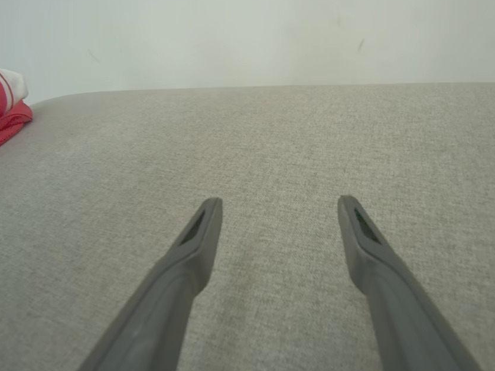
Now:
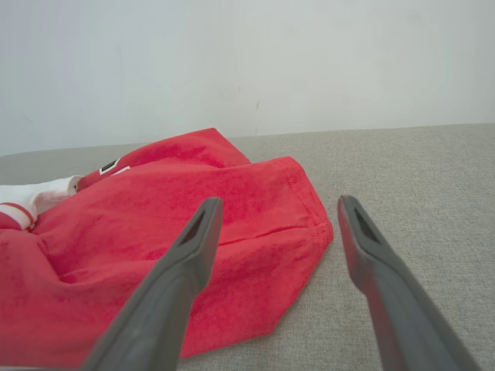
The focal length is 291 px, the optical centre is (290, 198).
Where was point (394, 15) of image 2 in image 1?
out of view
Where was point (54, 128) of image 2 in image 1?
[123, 68]
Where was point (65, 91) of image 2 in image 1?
[134, 24]
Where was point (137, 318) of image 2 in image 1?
on the gripper
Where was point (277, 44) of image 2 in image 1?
out of view
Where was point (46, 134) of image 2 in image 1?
[115, 76]
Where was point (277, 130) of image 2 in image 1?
[385, 81]
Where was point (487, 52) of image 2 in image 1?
out of view
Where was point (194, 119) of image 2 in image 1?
[277, 61]
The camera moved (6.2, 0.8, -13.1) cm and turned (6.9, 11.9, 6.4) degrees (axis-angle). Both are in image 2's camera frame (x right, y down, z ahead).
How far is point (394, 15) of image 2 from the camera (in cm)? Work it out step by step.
Match in image 1: out of view, so can't triangulate
Depth by eye: about 50.8 cm
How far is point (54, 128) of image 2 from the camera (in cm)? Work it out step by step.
Match in image 1: (123, 68)
Lens distortion: too large to triangulate
Depth by eye: about 69.7 cm
